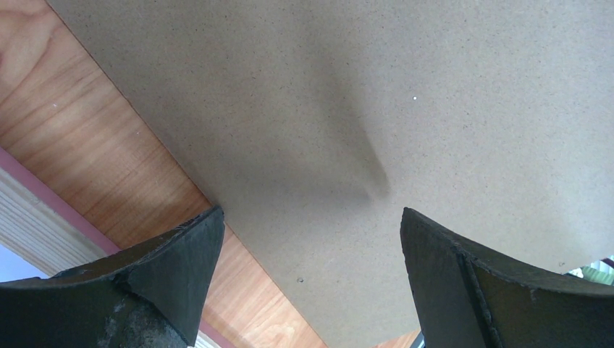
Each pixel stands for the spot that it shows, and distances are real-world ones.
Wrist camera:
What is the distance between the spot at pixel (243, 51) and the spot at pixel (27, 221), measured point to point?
~95 millimetres
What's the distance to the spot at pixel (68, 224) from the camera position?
~114 millimetres
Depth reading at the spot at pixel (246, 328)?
~181 millimetres
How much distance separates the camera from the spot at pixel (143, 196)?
~129 millimetres
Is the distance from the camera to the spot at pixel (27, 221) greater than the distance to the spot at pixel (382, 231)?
no
